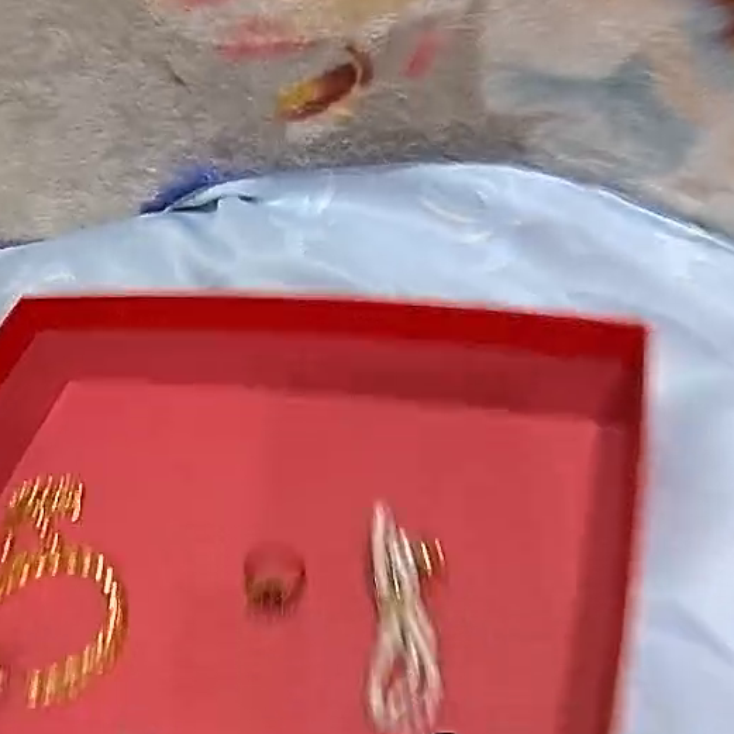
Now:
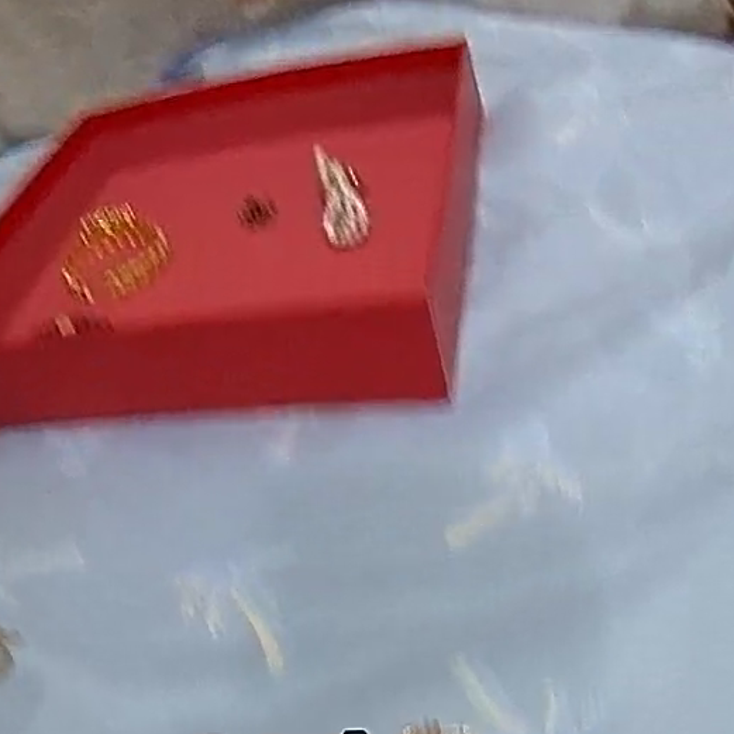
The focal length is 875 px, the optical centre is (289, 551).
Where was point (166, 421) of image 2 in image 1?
out of view
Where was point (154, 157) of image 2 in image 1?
[126, 375]
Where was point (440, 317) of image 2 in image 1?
out of view
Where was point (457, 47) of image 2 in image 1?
[634, 328]
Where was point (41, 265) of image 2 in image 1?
out of view
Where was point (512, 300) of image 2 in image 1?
out of view
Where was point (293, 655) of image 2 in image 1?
out of view
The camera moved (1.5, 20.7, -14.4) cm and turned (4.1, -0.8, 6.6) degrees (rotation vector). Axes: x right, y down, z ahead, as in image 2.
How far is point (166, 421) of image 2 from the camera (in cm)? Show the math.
Match in image 1: out of view, so can't triangulate
Depth ≈ 34.2 cm
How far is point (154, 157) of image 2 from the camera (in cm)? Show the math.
Match in image 1: (126, 375)
Lens distortion: too large to triangulate
Depth ≈ 50.2 cm
